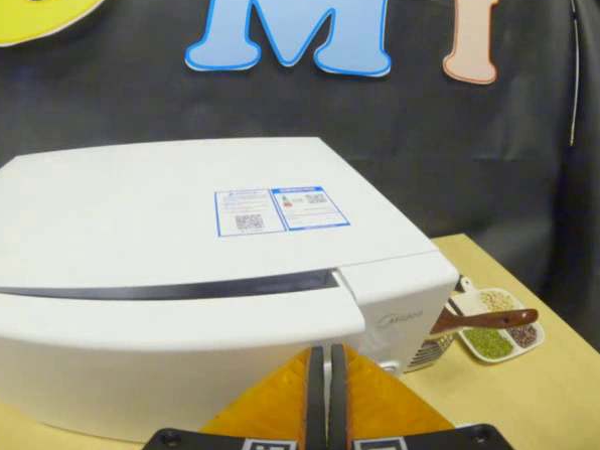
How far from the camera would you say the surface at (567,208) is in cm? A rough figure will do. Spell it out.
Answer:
Sixty-seven centimetres.
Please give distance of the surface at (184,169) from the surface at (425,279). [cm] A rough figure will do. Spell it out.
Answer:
Twenty-three centimetres.
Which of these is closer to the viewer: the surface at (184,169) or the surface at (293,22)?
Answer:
The surface at (184,169).
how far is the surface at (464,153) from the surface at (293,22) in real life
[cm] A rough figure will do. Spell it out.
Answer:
Forty-seven centimetres.
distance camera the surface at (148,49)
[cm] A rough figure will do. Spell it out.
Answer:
Thirty-seven centimetres.
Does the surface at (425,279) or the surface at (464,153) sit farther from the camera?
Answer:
The surface at (464,153).
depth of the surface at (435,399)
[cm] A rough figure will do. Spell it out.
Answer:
Thirty-five centimetres.
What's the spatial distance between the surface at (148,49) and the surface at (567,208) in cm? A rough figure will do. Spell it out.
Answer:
One hundred five centimetres.
